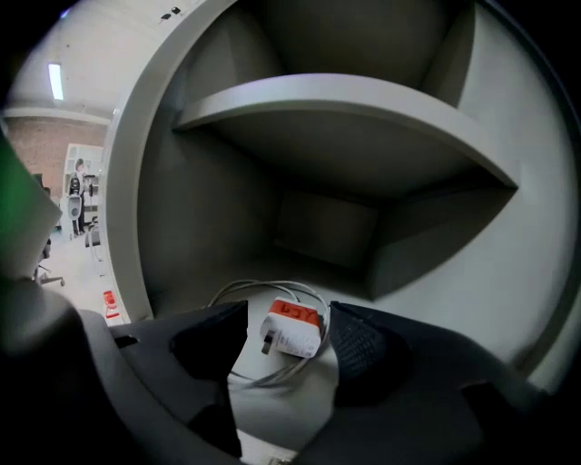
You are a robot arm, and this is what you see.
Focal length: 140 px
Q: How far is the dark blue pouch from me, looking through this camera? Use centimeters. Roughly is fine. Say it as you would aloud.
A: Not in the image
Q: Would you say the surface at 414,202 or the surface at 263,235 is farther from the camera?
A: The surface at 263,235
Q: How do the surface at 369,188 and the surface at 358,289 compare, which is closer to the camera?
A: The surface at 369,188
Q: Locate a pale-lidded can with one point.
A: Can't see any pale-lidded can
